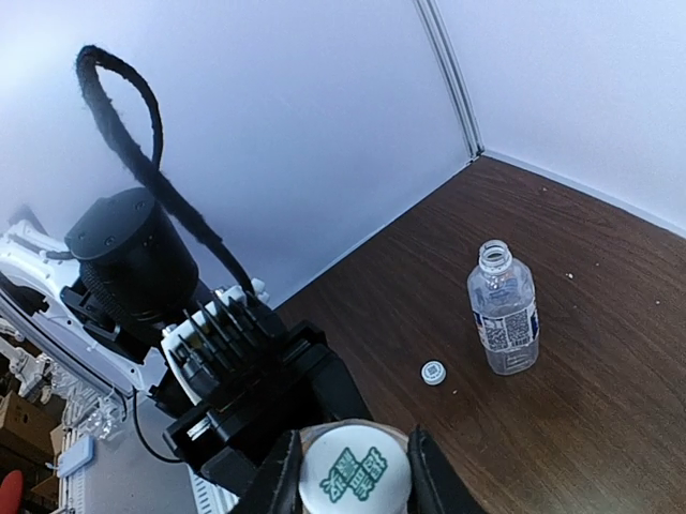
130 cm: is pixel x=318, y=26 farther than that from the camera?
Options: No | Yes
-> No
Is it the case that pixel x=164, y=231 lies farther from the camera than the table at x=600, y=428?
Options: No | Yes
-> No
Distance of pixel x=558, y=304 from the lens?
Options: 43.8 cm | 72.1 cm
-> 43.8 cm
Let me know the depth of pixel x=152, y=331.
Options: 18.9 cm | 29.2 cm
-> 18.9 cm
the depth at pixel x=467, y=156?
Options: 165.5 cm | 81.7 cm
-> 81.7 cm
